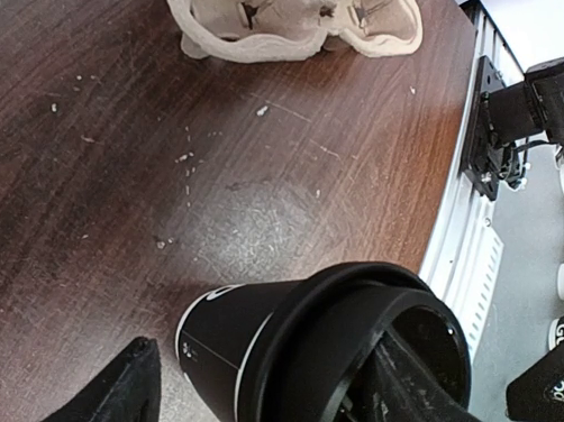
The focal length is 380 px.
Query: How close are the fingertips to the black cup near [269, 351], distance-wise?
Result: 0.8 centimetres
